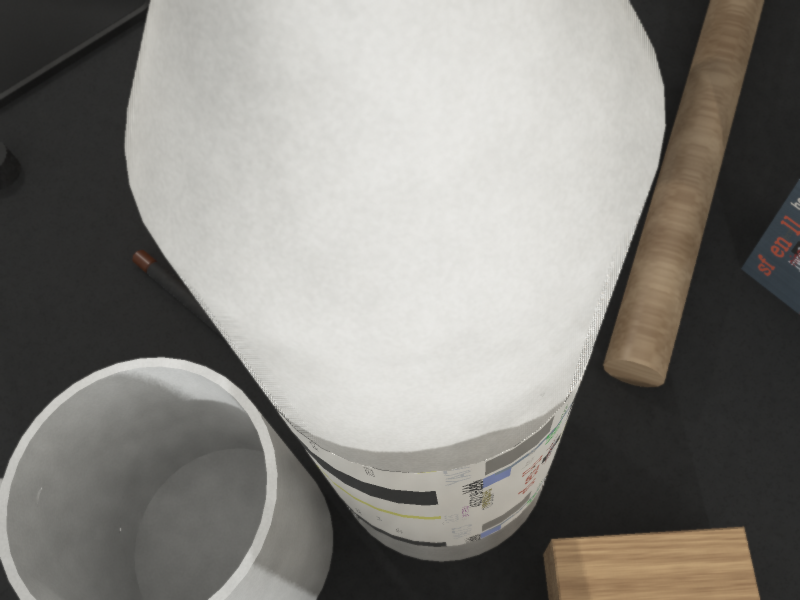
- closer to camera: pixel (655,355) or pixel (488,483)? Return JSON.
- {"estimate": "pixel (488,483)"}
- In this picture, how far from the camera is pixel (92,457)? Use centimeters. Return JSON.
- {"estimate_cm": 28.8}
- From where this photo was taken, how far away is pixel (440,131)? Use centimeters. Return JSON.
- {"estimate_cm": 9.8}
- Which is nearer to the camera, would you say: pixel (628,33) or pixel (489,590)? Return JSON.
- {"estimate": "pixel (628,33)"}
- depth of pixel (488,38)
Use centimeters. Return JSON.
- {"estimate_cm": 9.4}
